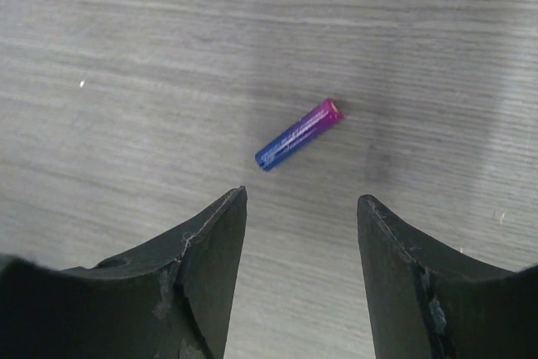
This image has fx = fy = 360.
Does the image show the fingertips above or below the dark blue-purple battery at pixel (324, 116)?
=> Below.
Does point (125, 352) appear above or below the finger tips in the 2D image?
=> Below.
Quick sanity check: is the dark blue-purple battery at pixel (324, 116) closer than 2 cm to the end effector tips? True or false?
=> False.
